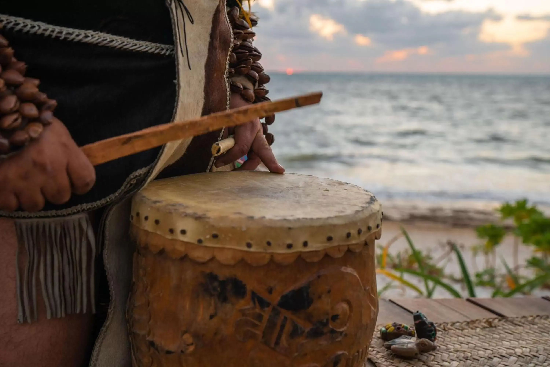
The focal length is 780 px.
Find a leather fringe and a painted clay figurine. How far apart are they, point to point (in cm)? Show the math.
Leather fringe: pixel (55, 266), depth ~ 101.9 cm
Painted clay figurine: pixel (410, 346), depth ~ 128.8 cm
Difference in the image plane ~ 53.2 cm
Depth difference = 128.8 - 101.9 = 26.9 cm
Straight-line distance = sqrt(difference in the image plane**2 + depth difference**2) = sqrt(53.2**2 + 26.9**2) = 59.6 cm
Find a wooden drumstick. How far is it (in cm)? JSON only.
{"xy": [190, 128], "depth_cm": 97.5}
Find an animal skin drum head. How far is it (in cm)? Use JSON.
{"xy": [258, 211], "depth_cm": 98.6}
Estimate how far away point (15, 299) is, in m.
1.009
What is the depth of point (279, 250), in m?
0.972
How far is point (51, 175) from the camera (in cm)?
90.2
